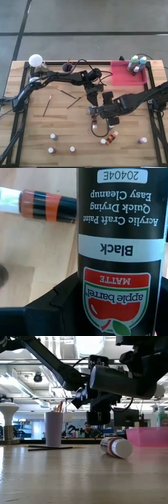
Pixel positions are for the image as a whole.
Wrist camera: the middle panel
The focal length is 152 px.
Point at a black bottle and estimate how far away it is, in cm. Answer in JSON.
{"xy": [121, 238], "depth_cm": 5.9}
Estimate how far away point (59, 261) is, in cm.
22.0
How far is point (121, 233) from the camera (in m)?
0.059
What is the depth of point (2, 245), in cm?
19.1
